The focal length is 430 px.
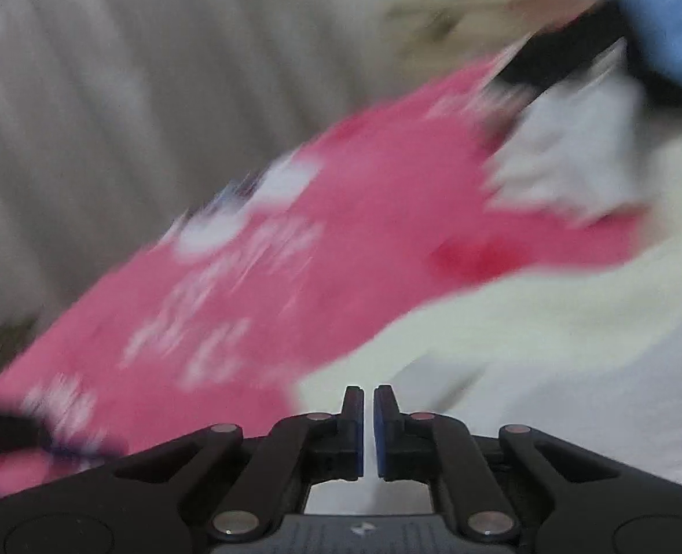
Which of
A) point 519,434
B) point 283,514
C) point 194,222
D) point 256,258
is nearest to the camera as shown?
point 283,514

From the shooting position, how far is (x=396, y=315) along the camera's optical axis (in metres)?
0.27

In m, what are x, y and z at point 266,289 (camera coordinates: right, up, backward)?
(-0.059, -0.010, -0.338)

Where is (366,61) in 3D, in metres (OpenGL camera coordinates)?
(0.085, 0.777, -1.423)

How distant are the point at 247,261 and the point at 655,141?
13.22 inches

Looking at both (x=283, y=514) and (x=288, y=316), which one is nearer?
(x=283, y=514)

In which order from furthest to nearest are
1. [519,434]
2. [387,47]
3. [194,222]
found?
[387,47], [194,222], [519,434]

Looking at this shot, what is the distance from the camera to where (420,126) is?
464mm

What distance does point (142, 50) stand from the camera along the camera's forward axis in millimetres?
1048

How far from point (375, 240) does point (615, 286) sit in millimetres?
185

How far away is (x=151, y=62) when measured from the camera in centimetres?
107.7

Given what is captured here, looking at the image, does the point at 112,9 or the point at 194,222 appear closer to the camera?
the point at 194,222

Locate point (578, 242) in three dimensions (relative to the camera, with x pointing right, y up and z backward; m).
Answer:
(0.161, 0.025, -0.264)

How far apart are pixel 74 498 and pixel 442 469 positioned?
0.06 meters

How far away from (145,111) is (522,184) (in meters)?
1.18

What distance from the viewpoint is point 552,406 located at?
18.1 cm

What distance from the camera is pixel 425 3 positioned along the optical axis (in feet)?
3.48

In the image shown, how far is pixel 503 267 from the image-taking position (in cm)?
27.2

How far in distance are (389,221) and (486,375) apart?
172 millimetres

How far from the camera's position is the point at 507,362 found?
0.690ft

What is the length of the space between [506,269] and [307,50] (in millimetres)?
1259

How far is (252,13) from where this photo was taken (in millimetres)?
1131

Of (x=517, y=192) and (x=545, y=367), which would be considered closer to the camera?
(x=545, y=367)
